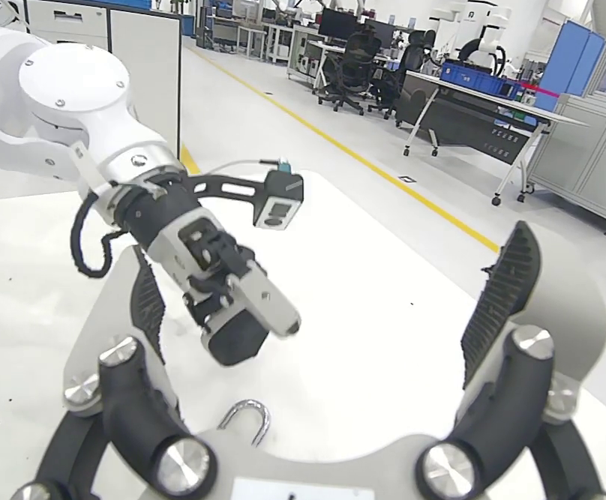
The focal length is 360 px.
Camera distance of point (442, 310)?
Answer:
46.9 cm
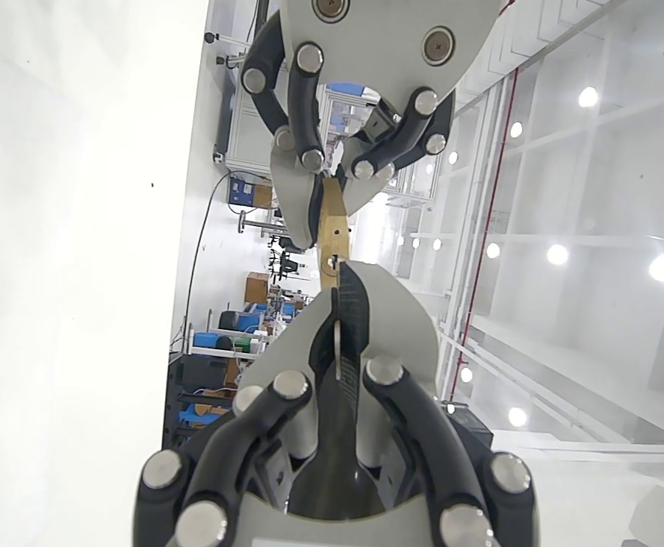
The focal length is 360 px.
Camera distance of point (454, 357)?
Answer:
732.3 cm
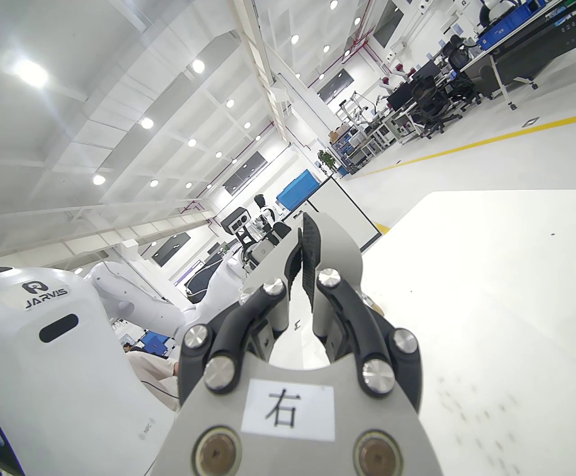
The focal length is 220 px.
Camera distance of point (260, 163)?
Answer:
659.1 cm
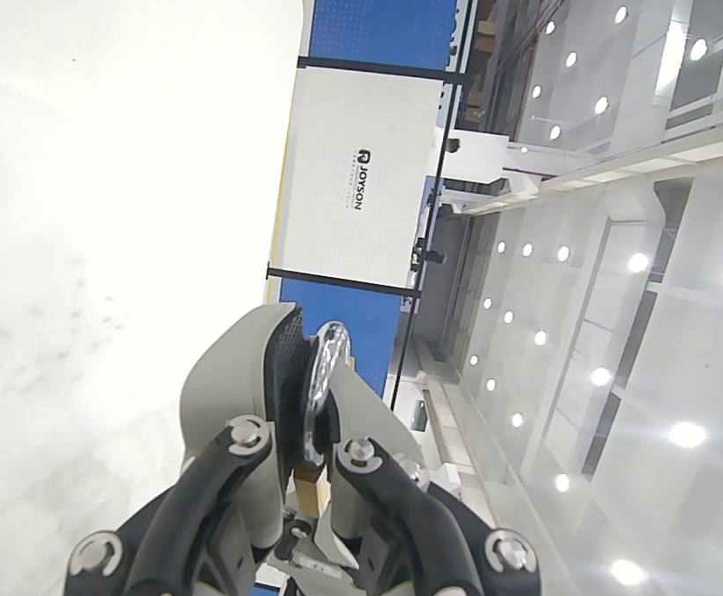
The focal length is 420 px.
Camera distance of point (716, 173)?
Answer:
786.2 cm
